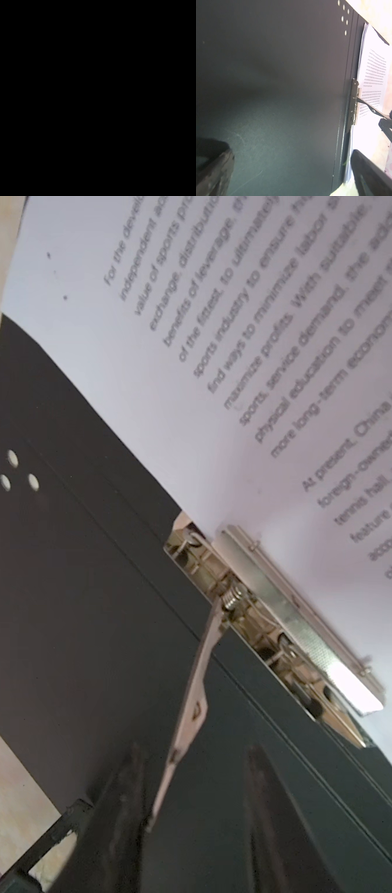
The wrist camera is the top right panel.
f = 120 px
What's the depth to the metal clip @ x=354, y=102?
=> 23.7 cm
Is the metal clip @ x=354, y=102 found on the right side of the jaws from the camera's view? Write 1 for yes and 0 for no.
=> 1
